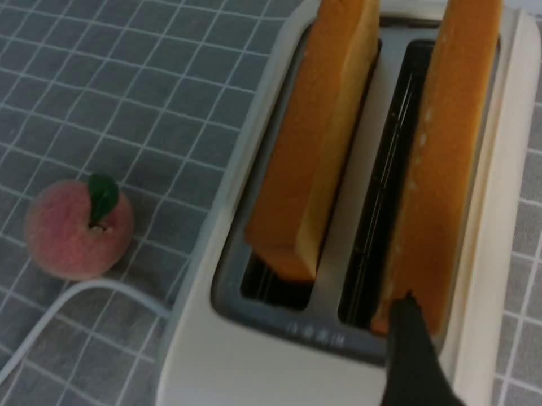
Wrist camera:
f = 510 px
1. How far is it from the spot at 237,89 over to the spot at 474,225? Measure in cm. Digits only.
34.6
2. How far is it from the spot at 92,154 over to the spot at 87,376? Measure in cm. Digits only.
21.1
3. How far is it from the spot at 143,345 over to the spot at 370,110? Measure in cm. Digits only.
28.0
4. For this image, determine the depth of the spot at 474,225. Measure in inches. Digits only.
7.0
